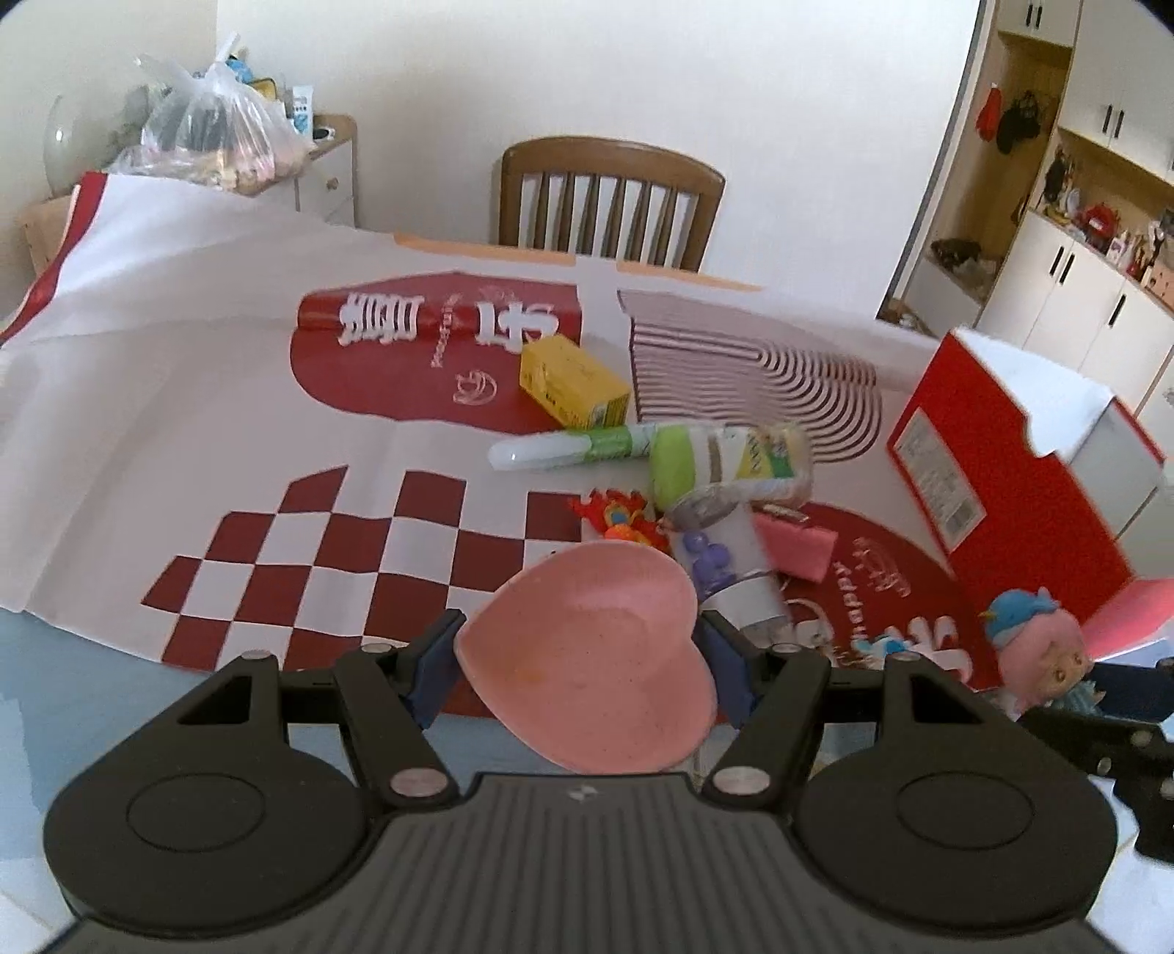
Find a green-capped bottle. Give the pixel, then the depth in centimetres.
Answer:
(734,459), 26 cm
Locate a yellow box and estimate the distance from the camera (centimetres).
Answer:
(573,380), 31 cm
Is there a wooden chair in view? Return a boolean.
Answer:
true
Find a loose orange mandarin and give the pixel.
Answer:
not in view
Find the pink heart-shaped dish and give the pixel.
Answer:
(595,661)
